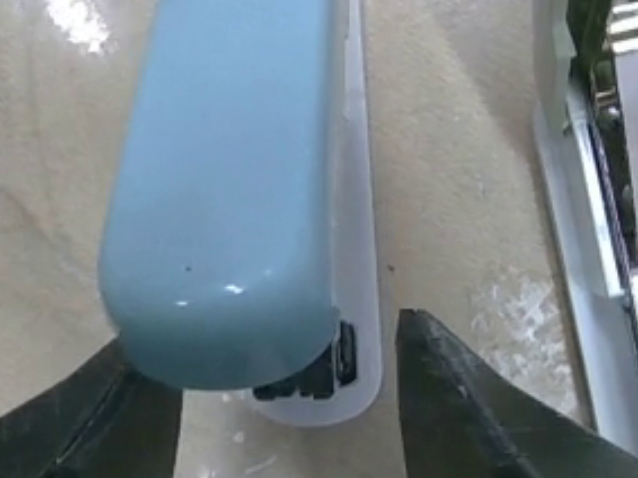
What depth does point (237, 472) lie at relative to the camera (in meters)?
0.193

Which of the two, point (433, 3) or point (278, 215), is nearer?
point (278, 215)

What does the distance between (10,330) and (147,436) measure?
3.60 inches

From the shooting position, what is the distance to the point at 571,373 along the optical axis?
0.604 ft

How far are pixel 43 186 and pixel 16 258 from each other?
1.8cm

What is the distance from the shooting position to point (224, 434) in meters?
0.194

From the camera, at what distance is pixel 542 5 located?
0.135 meters

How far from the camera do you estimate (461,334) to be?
187 millimetres

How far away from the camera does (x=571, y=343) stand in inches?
7.24

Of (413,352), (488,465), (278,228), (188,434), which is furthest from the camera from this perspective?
(188,434)

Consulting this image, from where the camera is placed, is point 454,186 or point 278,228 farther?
point 454,186

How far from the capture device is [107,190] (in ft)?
0.644

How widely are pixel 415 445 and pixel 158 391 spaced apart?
40mm

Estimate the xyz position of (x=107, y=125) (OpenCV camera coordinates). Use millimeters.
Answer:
(-47, -25, 196)

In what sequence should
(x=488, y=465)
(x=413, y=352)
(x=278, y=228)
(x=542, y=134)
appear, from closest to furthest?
(x=488, y=465)
(x=278, y=228)
(x=413, y=352)
(x=542, y=134)

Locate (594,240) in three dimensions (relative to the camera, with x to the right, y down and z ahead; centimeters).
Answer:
(4.9, 0.0, 15.9)

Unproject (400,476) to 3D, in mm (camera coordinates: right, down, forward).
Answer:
(17, 50, 189)

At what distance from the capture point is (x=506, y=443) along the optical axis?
0.292 feet

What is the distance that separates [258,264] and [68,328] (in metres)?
0.106

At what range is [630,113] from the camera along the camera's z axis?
0.461 ft

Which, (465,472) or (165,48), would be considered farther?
(165,48)

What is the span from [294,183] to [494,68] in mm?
88
